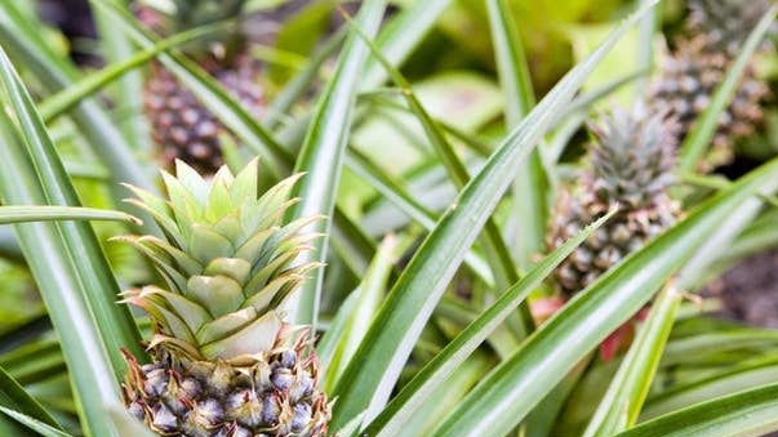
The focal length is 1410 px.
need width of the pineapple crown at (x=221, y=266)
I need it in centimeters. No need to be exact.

10 cm

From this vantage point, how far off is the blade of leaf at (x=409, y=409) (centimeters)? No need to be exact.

80 cm

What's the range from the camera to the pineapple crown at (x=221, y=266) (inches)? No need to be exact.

29 in

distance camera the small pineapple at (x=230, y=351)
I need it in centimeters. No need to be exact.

76 cm

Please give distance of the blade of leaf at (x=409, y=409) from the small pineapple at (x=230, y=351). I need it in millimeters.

110 mm

